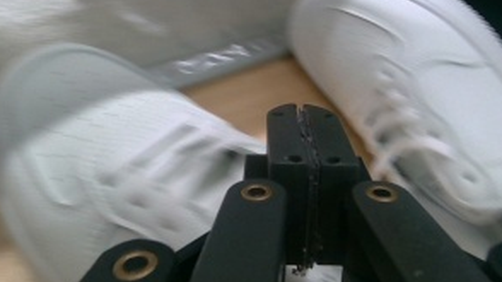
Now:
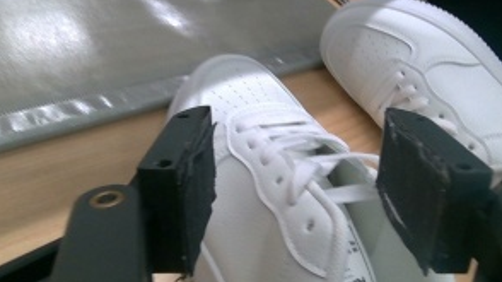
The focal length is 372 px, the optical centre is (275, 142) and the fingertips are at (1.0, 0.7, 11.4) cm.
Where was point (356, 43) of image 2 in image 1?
[330, 31]
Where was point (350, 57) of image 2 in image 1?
[324, 48]
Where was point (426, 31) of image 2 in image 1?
[418, 19]
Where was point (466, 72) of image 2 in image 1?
[468, 75]
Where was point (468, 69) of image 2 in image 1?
[471, 71]
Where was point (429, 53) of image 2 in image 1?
[421, 49]
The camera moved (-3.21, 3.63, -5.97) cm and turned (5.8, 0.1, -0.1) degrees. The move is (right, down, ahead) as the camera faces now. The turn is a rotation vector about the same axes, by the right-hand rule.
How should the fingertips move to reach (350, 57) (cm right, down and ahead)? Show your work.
Same point in image 1: (324, 48)
Lens distortion: small
With the camera's turn undone = (324, 48) rotated by (-5.8, -0.1, 0.1) degrees = (322, 87)
Disparity in y = 87 - 57 = 30 px
Pixels from centre = 87 - 142 = -55 px
Depth = (focal length * move down - pixels from centre * move ahead) / disparity = (372 * 3.63 - (-55) * (-5.97)) / 30 = (1350.36 - 328.35) / 30 = 1022.01 / 30 = 34.1 cm
Right of the camera = (x - centre x) * depth / focal length = (350 - 275) * 34.1 / 372 = 6.9 cm
Down from the camera = (y - centre y) * depth / focal length = (57 - 142) * 34.1 / 372 = -7.8 cm
Offset = (right, down, depth) - fingertips = (6.9, -7.8, 34.1) - (1.0, 0.7, 11.4) = (5.9, -8.5, 22.7) cm
Between the fingers? no
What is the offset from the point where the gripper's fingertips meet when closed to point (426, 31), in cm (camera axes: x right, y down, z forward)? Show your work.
Same point in image 1: (418, 19)
Lens distortion: small
With the camera's turn undone = (418, 19) rotated by (-5.8, -0.1, 0.1) degrees = (414, 60)
Disparity in y = 60 - 31 = 29 px
Pixels from centre = 60 - 142 = -82 px
Depth = (focal length * move down - pixels from centre * move ahead) / disparity = (372 * 3.63 - (-82) * (-5.97)) / 29 = (1350.36 - 489.54) / 29 = 860.82 / 29 = 29.7 cm
Right of the camera = (x - centre x) * depth / focal length = (426 - 275) * 29.7 / 372 = 12.1 cm
Down from the camera = (y - centre y) * depth / focal length = (31 - 142) * 29.7 / 372 = -8.9 cm
Offset = (right, down, depth) - fingertips = (12.1, -8.9, 29.7) - (1.0, 0.7, 11.4) = (11.1, -9.6, 18.3) cm
Between the fingers? no
